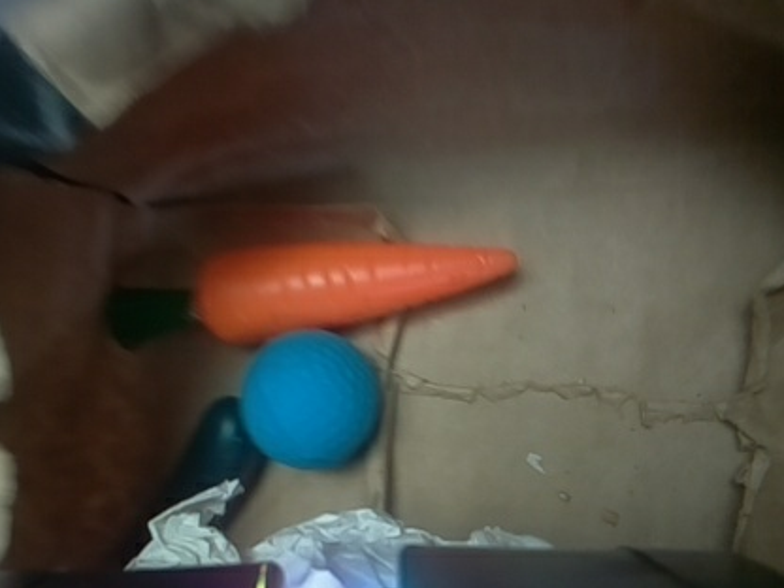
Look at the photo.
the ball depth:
0.16 m
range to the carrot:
0.18 m
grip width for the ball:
0.04 m
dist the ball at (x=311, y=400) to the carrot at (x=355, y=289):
0.04 m
